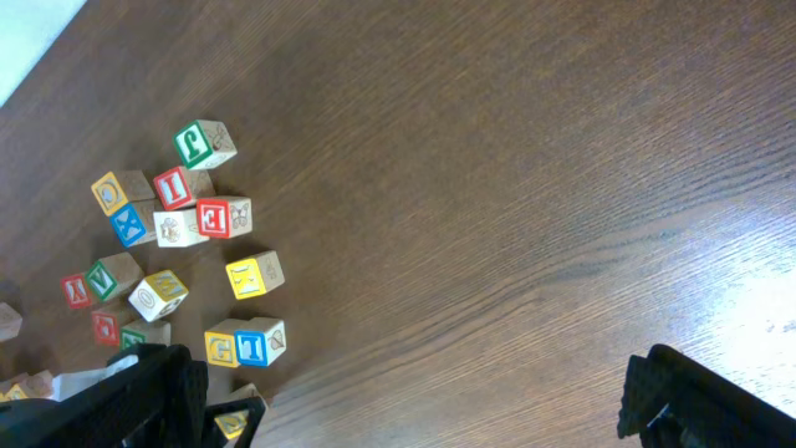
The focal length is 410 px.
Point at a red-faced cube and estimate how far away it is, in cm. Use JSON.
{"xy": [222, 210], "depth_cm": 32.1}
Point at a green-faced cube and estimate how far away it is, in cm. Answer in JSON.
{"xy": [203, 142], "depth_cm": 31.4}
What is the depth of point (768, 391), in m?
0.268
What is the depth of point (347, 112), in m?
0.312
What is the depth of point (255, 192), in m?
0.346
